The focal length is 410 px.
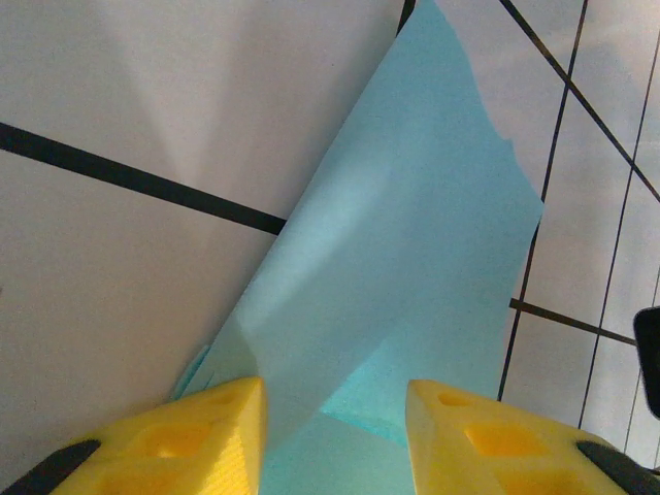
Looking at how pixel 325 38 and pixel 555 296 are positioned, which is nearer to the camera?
pixel 325 38

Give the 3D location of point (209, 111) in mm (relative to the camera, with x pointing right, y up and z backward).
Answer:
(-24, 28, -82)

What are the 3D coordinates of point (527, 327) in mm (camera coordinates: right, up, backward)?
(87, -34, -176)

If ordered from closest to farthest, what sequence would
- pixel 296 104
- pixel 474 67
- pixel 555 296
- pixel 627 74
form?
pixel 296 104, pixel 474 67, pixel 555 296, pixel 627 74

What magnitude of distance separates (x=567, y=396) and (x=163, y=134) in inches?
9.08

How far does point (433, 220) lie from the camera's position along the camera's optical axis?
0.126 metres

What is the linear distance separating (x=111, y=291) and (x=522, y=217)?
149mm

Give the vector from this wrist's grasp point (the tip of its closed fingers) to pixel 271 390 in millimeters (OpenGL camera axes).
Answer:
(-15, 1, -2)

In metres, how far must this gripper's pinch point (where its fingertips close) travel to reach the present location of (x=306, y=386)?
0.011

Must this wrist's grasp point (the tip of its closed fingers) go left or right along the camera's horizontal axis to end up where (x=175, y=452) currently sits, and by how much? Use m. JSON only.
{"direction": "left", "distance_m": 0.029}

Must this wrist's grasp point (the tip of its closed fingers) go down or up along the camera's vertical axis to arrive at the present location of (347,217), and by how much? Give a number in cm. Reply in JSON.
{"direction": "up", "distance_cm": 4.2}

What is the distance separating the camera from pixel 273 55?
3.51 inches

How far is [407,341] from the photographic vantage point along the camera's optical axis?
0.408ft

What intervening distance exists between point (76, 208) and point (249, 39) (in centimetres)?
4.8

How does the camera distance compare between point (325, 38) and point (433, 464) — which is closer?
point (433, 464)

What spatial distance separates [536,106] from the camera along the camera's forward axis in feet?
0.531

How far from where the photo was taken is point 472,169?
138 millimetres

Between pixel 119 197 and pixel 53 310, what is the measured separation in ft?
0.073

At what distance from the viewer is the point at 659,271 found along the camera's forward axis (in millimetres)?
297

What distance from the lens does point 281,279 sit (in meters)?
0.094

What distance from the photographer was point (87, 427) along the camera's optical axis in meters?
0.074

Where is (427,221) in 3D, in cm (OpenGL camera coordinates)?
(3.0, 0.9, -12.4)

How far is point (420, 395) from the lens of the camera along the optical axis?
3.19 inches

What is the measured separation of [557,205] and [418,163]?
98 mm

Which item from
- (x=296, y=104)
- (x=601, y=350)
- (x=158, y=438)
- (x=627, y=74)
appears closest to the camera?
(x=158, y=438)

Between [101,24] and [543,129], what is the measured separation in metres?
0.162

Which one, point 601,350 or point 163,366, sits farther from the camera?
point 601,350
